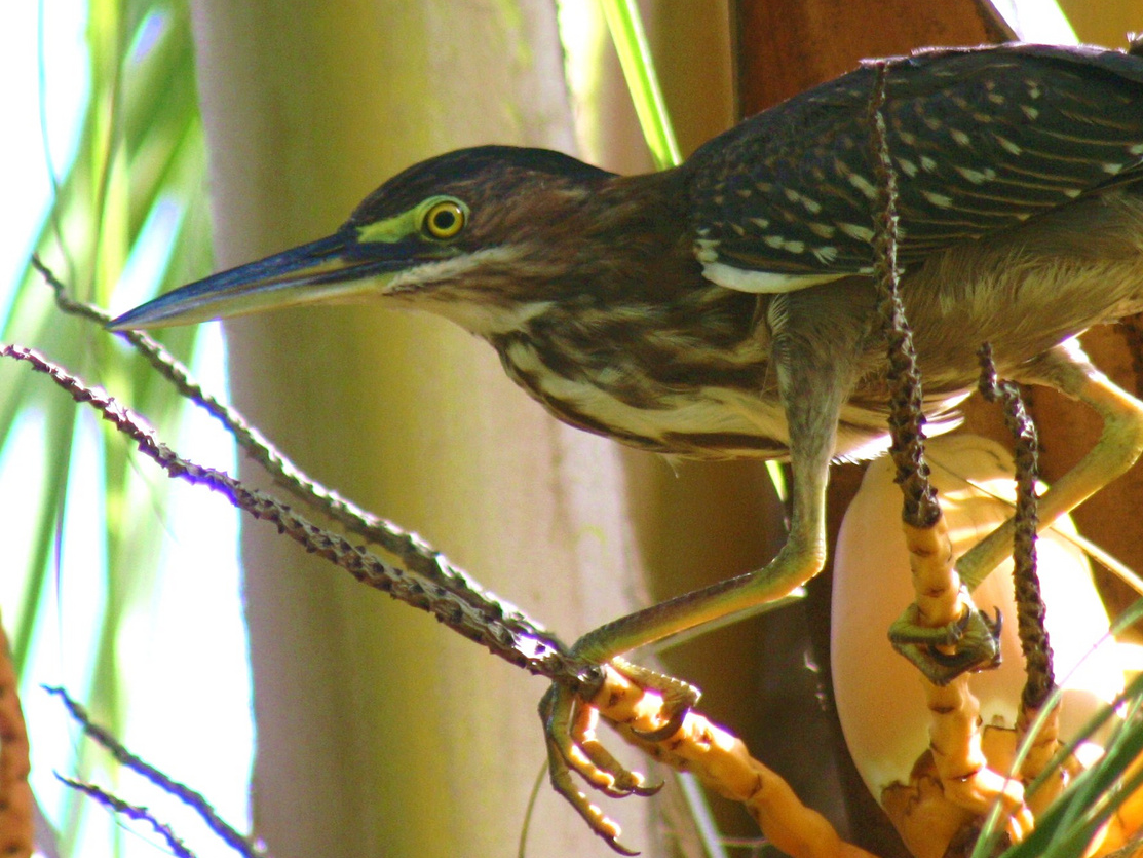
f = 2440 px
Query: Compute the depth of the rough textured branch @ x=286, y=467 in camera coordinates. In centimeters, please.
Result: It's about 58.7 cm away.
